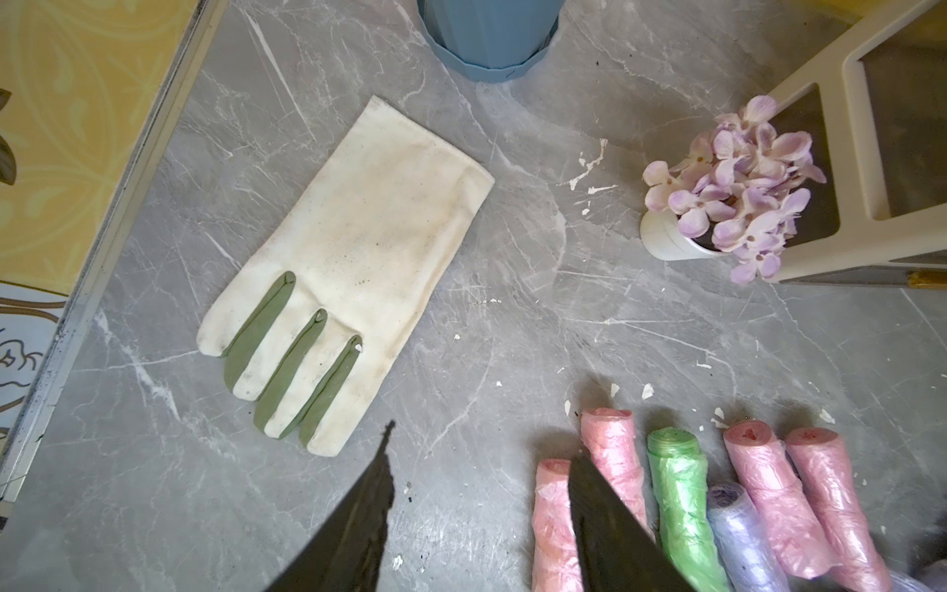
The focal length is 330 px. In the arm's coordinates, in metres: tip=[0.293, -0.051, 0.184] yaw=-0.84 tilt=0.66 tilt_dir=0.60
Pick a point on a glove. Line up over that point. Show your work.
Glove: pixel (347, 245)
Going straight down, the gripper lands at: (454, 396)
Error right in the picture ≈ -0.088 m
Error up in the picture ≈ 0.113 m
Picture right, in the arm's axes = (cos(yaw), sin(yaw)) = (cos(-0.84), sin(-0.84)) = (0.667, -0.745)
Picture up, in the arm's axes = (-sin(yaw), cos(yaw)) = (0.745, 0.667)
Move = error right × picture right + error up × picture up = -0.088 × (0.667, -0.745) + 0.113 × (0.745, 0.667) = (0.025, 0.141) m
Target = tip + move = (0.293, -0.051) + (0.025, 0.141) = (0.318, 0.090) m
Distance to move = √(0.025² + 0.141²) = 0.143 m
Lined up to begin with (within 0.02 m)? 0.143 ≥ 0.02, so no
